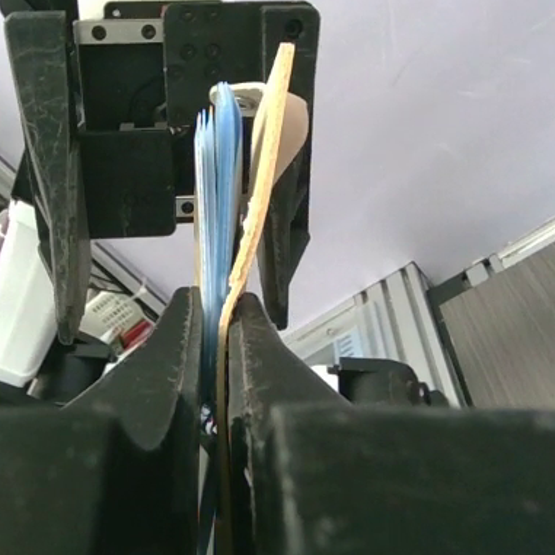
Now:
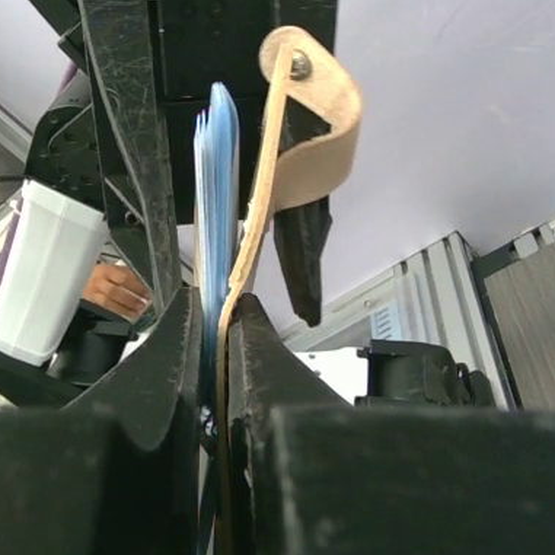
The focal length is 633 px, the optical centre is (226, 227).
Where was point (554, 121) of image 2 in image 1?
[499, 160]
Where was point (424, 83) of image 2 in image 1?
[383, 123]
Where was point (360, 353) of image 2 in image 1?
[330, 370]
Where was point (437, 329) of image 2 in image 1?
[397, 353]
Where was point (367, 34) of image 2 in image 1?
[330, 77]
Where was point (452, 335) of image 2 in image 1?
[411, 358]
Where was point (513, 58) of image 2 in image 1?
[462, 102]
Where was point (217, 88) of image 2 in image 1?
moved
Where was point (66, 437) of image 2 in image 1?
on the gripper
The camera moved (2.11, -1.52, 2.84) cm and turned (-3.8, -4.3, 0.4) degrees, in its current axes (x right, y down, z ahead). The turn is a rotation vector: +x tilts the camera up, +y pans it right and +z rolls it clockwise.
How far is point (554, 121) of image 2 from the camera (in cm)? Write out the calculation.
Match in image 1: (499, 160)
Lens distortion: small
Corrected for the turn = (499, 160) rotated by (3.8, 4.3, -0.4) degrees = (560, 112)
Parallax in y = 112 − 121 = -9 px, too small to triangulate
Depth ≈ 65.6 cm
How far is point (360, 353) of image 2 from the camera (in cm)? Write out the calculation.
Match in image 1: (330, 370)
Lens distortion: small
Corrected for the turn = (330, 370) rotated by (3.8, 4.3, -0.4) degrees = (379, 327)
Parallax in y = 327 − 353 = -26 px
Pixels from centre = 327 − 227 = 100 px
Depth = (focal length × move down − pixels from centre × move ahead) ÷ parallax = (633 × (-1.52) − 100 × 2.84) ÷ (-26) = (-962.16 − 284) ÷ (-26) = -1246.16 ÷ (-26) = 47.9 cm
